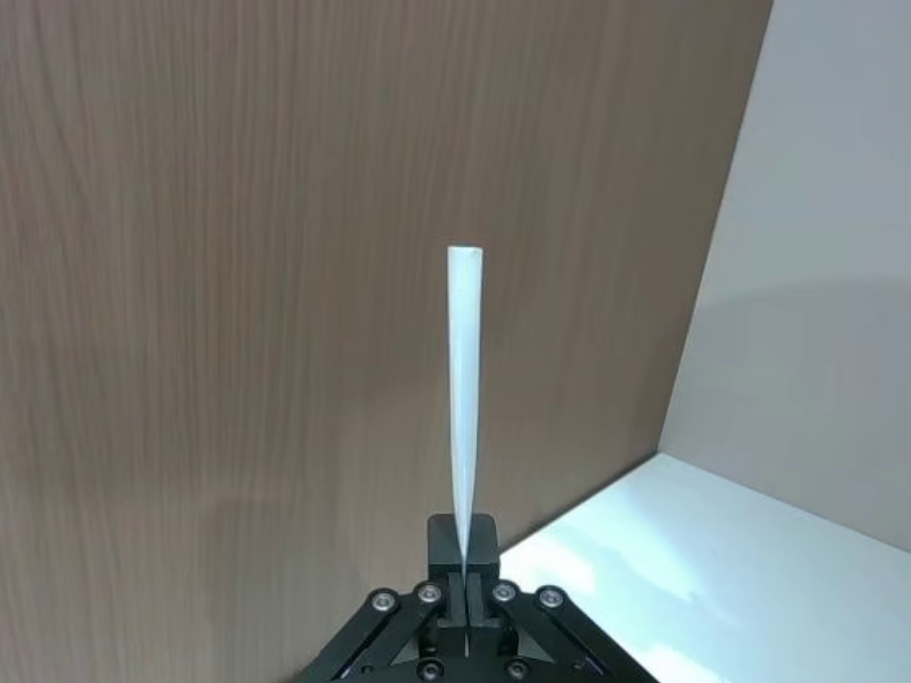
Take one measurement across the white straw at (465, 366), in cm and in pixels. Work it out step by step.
True span ≈ 7.8 cm
Edge pixels: (465, 247), (465, 561)
Apparent span = 561 - 247 = 314 px
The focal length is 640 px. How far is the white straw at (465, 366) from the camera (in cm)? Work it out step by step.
Distance = focal length · true span / apparent span = 640 · 7.8 / 314 = 15.9 cm
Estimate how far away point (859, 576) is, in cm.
66.1
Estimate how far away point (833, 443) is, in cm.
71.1
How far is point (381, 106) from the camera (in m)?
0.320
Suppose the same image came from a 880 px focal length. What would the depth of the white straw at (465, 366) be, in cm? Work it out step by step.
Distance = focal length · true span / apparent span = 880 · 7.8 / 314 = 21.9 cm
